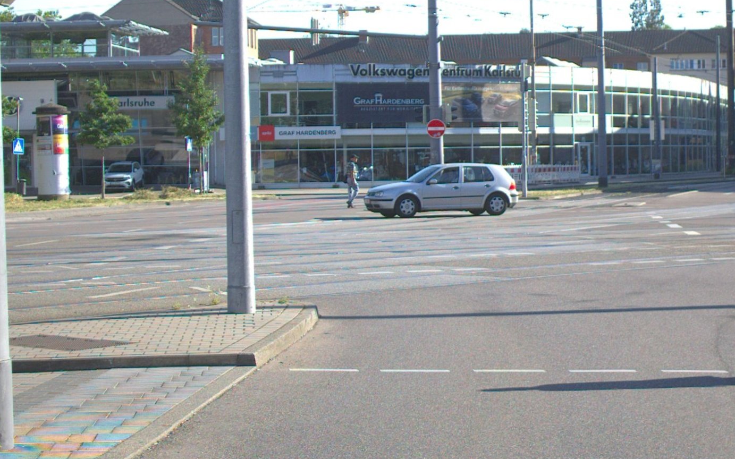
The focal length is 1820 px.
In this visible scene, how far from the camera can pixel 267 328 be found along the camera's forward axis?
15492mm

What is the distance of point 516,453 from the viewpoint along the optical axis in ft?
31.9

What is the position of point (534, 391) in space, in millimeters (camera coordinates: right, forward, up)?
(1127, 12251, -1086)

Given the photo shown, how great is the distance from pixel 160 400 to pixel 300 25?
159 feet

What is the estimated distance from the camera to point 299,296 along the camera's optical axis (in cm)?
2045

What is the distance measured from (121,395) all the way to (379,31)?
4736 cm

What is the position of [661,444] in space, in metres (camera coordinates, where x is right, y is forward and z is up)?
(1.62, 10.02, -1.18)

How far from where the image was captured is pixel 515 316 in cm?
1808

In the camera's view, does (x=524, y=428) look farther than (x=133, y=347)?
No

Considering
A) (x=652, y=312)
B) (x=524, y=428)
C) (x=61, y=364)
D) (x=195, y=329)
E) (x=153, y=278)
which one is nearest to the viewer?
(x=524, y=428)

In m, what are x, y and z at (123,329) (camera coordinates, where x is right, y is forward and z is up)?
(-2.06, 15.43, -0.83)

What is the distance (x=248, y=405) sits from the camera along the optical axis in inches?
451

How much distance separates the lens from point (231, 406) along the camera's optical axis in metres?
11.4

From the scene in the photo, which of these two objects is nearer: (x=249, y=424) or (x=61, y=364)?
(x=249, y=424)

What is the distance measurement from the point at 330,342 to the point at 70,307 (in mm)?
4548

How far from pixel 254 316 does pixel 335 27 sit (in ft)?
142

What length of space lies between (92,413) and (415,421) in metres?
1.96

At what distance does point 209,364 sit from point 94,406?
205cm

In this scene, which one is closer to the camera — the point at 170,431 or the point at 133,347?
the point at 170,431

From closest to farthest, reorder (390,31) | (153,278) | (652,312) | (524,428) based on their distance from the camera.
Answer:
(524,428) < (652,312) < (153,278) < (390,31)

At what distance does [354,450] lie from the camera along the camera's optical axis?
9.90 m

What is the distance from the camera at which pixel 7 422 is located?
9.51 meters

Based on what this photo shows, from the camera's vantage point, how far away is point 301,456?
957 cm
